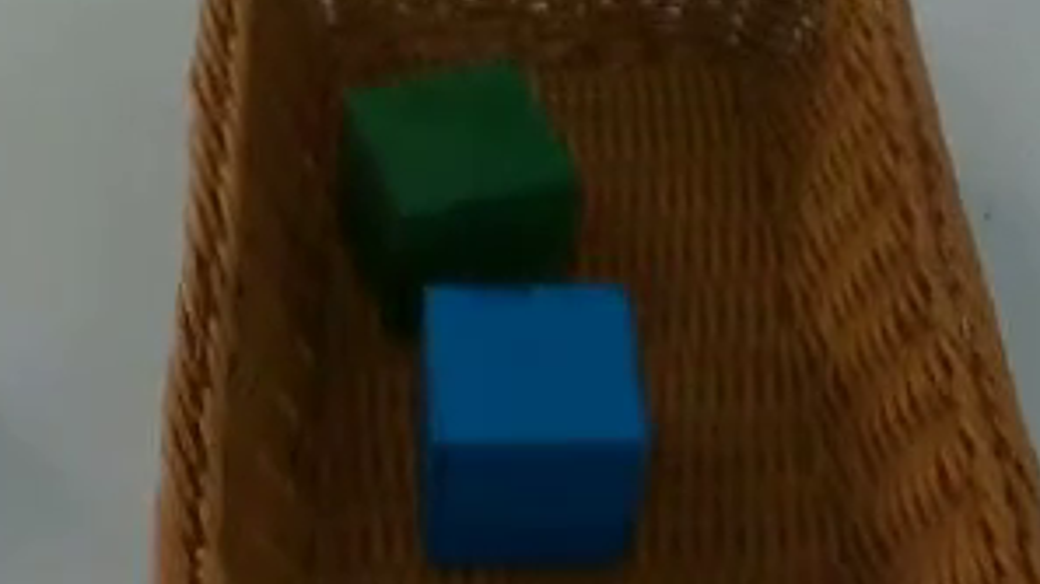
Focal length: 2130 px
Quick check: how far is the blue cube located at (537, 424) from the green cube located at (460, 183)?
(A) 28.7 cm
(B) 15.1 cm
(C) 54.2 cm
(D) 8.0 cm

D

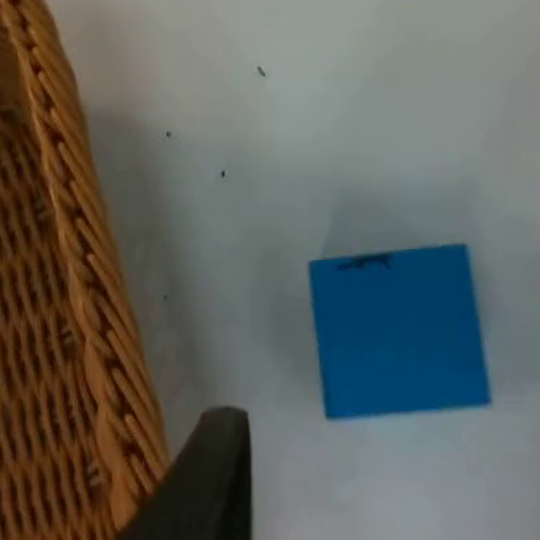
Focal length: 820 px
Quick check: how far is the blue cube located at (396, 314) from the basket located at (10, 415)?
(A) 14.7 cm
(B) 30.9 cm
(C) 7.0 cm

A

